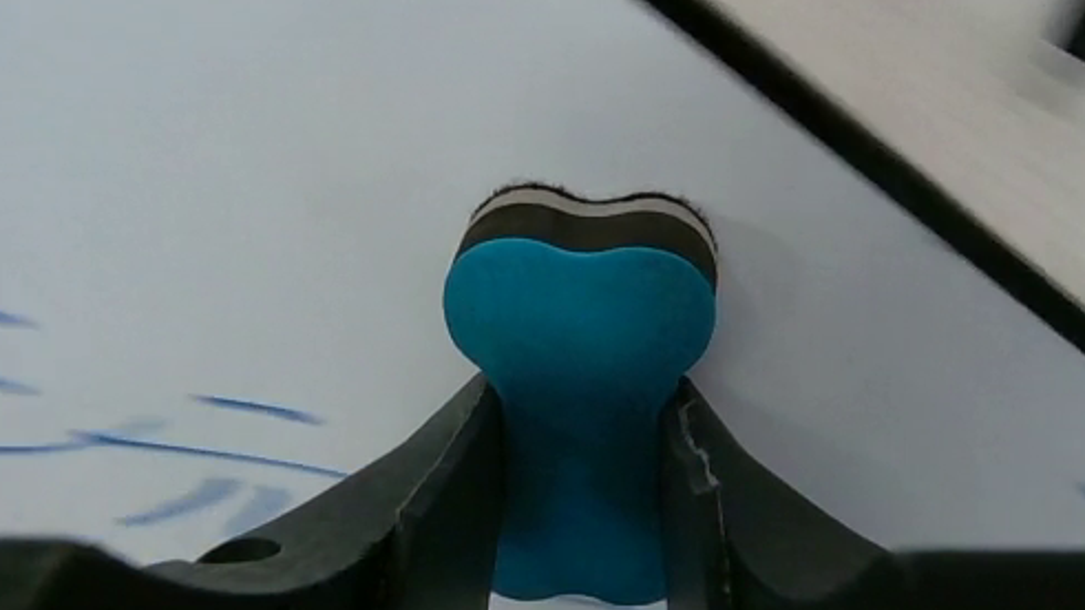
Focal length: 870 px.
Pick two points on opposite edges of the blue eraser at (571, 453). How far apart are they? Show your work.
Physical span ≈ 6.5 cm
Edge pixels: (564, 593), (585, 200)
Apparent span = √((585 − 564)² + (593 − 200)²) = 394 px
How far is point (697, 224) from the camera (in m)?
0.13
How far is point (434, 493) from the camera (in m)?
0.09
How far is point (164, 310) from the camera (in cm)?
16.8
